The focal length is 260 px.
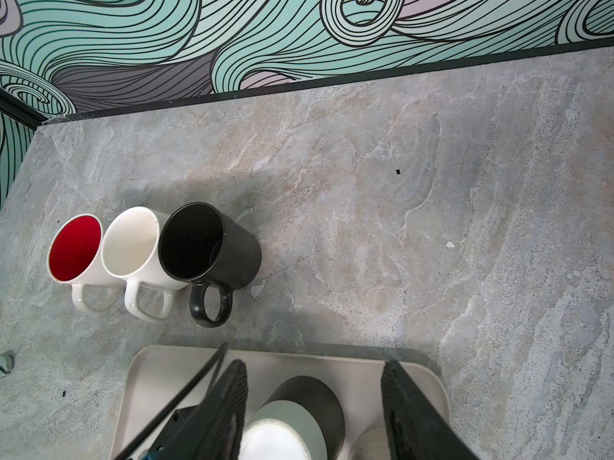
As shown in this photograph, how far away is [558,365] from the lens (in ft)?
0.82

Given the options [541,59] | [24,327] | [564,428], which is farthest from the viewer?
[24,327]

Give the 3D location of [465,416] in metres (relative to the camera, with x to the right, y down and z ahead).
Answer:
(0.157, 0.173, 0.255)

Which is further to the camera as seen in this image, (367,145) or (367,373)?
(367,145)

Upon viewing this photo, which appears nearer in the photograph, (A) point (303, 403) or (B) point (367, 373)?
(A) point (303, 403)

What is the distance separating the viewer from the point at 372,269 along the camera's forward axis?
1.043ft

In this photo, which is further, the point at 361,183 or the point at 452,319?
the point at 361,183

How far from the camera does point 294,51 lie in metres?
0.42

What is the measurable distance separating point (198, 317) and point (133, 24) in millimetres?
429

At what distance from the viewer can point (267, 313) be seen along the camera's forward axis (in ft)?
1.09

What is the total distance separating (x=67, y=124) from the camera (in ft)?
1.80

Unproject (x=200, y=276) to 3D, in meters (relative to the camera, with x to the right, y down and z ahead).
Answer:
(-0.106, 0.044, 0.262)

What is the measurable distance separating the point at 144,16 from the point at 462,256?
0.54 meters

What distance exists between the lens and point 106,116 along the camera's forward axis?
53.8cm

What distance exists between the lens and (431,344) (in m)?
0.28

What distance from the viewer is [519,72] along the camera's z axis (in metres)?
0.35

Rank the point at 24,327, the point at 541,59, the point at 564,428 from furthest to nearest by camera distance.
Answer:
1. the point at 24,327
2. the point at 541,59
3. the point at 564,428

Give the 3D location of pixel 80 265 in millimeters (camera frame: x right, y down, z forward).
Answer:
(-310, 45, 362)

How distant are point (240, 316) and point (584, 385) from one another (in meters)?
0.36

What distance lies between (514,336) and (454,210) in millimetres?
139

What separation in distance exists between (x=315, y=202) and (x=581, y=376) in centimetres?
32.3

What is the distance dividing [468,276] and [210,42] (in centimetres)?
48.9

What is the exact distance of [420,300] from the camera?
0.29 meters
